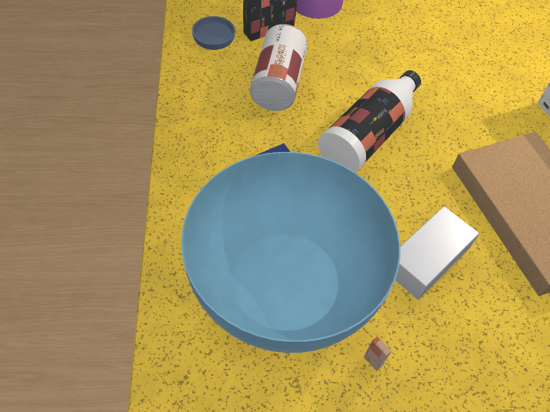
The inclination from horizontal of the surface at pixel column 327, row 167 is 87°.
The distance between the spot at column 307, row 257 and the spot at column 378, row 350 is 15.4 cm.
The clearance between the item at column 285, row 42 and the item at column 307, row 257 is 15.9 cm.
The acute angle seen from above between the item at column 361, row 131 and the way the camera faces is 35°.
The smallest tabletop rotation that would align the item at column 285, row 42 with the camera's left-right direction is 79°.
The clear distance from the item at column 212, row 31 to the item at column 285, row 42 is 5.9 cm.
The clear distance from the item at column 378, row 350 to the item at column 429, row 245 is 9.2 cm.
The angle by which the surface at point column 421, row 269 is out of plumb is 90°.
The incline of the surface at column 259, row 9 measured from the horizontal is 90°.
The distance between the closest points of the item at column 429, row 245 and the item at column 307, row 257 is 2.2 cm.
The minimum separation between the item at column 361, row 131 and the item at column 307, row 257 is 7.1 cm.
